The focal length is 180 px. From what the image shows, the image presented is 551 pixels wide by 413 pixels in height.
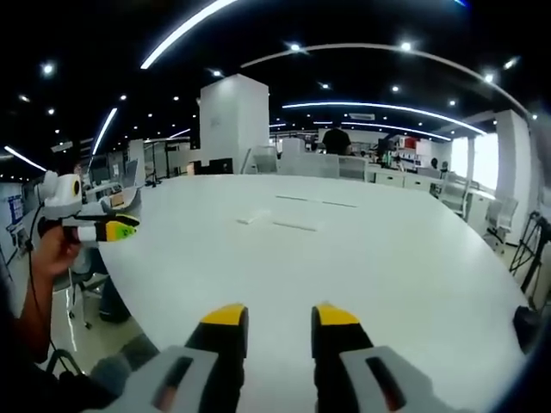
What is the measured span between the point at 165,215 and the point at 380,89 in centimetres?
501.0

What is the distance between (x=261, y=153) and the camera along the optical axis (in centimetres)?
281.2

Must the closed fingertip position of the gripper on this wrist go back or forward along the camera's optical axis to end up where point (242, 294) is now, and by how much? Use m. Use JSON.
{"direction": "forward", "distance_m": 0.079}

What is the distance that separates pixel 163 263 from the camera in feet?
0.852

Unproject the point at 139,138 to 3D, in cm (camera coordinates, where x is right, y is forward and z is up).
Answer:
(-490.3, 459.8, 285.9)

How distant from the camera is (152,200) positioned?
70.9 cm

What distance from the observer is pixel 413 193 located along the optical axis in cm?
80.0

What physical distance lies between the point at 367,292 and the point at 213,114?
362.9 cm

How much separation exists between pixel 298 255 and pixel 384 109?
6.250 metres

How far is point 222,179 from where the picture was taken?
124.2 centimetres

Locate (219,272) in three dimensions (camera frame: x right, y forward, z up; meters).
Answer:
(-0.085, 0.249, -0.078)

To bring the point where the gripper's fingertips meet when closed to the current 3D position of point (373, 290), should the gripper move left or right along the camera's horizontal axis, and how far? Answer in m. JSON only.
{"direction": "right", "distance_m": 0.113}

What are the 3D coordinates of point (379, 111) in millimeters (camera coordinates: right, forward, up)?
(3289, 4423, 3485)

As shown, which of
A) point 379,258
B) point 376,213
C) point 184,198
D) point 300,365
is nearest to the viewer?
point 300,365

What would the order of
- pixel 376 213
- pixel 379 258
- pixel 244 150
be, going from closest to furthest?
pixel 379 258 < pixel 376 213 < pixel 244 150

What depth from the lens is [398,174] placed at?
2047mm

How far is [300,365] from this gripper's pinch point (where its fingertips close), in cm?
7.0

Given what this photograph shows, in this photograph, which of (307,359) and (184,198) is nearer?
(307,359)

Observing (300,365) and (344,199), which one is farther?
(344,199)

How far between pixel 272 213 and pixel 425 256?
1.271 ft

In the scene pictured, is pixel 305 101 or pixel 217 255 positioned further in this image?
pixel 305 101

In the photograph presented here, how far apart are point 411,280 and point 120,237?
42.6 centimetres

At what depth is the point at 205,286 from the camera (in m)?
0.218

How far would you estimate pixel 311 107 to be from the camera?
489.6 cm

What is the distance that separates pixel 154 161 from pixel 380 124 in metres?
7.890

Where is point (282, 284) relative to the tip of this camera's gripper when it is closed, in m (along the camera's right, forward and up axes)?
(-0.004, 0.097, -0.029)

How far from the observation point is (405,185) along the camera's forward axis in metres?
1.939
